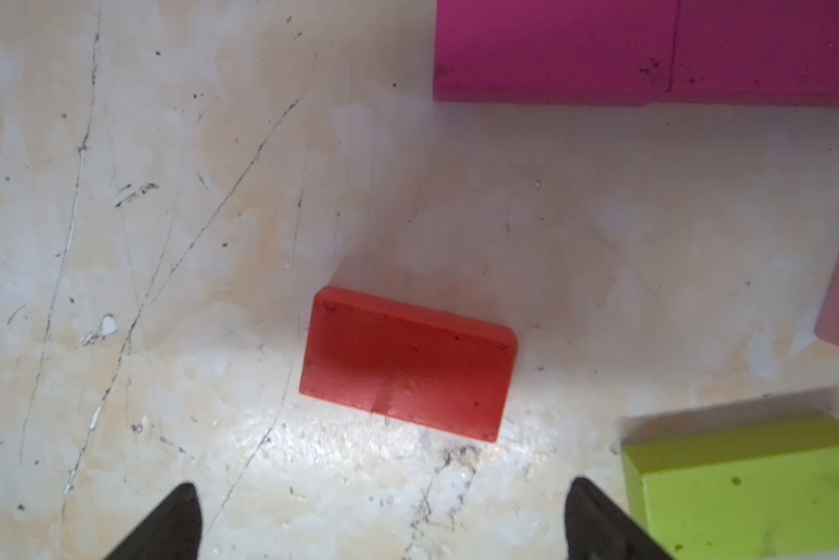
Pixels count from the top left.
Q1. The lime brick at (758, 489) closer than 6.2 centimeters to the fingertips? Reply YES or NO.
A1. NO

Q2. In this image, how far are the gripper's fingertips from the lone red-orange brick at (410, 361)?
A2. 1.7 inches

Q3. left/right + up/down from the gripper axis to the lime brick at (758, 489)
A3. right 4.2 inches and down 0.8 inches

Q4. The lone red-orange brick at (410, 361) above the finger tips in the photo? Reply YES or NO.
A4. YES

